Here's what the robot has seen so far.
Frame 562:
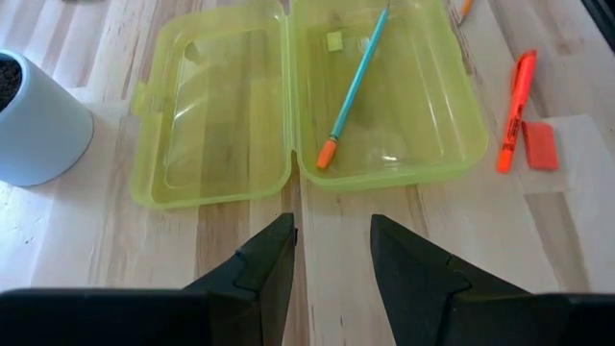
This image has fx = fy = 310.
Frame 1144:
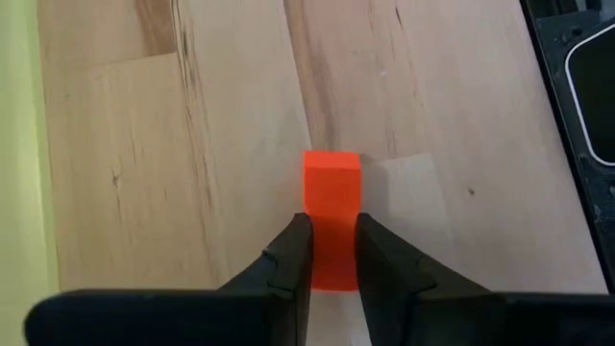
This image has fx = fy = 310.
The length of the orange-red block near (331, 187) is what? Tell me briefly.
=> close to 4.1 cm
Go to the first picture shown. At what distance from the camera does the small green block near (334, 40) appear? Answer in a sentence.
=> It's 32.8 cm away.
